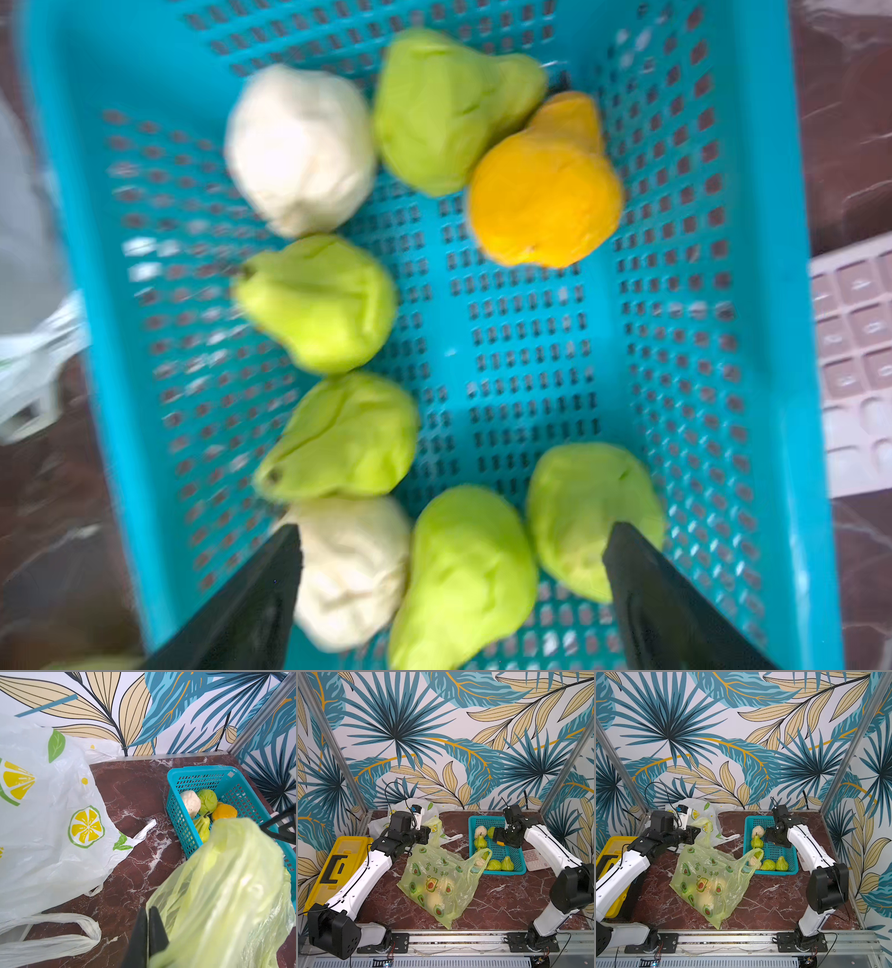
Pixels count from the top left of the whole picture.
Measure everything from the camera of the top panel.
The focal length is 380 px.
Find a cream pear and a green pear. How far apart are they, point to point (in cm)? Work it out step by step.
Cream pear: at (350, 566), depth ≈ 19.5 cm
Green pear: at (462, 577), depth ≈ 18.1 cm
Difference in the image plane ≈ 5.8 cm
Depth difference = 19.5 - 18.1 = 1.4 cm
Total distance = sqrt(difference in the image plane^2 + depth difference^2) = sqrt(5.8^2 + 1.4^2) = 6.0 cm
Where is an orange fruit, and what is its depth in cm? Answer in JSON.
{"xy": [543, 191], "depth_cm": 16.4}
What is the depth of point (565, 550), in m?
0.17
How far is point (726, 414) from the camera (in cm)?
14.6
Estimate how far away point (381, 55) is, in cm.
19.9
